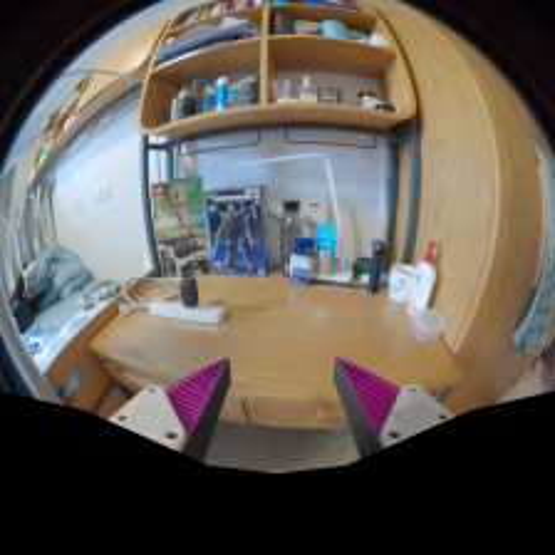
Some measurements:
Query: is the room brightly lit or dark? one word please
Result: bright
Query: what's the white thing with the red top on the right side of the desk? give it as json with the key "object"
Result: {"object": "pump bottle"}
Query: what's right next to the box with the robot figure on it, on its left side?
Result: a green lego box
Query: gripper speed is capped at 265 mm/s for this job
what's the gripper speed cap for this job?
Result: 265 mm/s
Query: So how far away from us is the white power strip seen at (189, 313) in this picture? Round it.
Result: 51 cm
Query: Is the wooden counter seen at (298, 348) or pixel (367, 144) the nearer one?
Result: the wooden counter seen at (298, 348)
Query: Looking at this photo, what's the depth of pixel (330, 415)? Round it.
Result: 32 cm
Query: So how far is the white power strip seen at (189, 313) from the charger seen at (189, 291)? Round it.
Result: 6 cm
